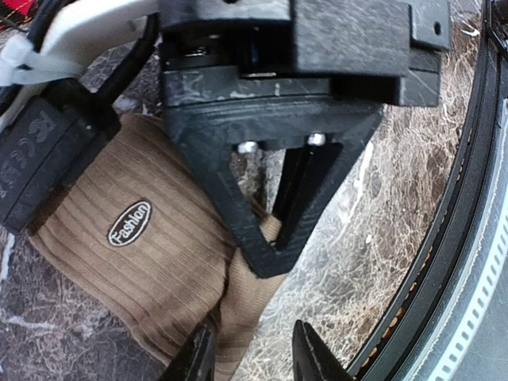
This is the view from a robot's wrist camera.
- If x were measured rightward from the left edge, which of the tan-brown ribbed sock located at (151, 238) and the image centre would have the higher x, the centre or the object?
= the centre
- Suppose the camera faces due south. Is the tan-brown ribbed sock located at (151, 238) on the west or east side of the black rail located at (468, 238)?
= east
- Which half of the picture (left or right) would you mask so that the black rail located at (468, 238) stays visible?
= left
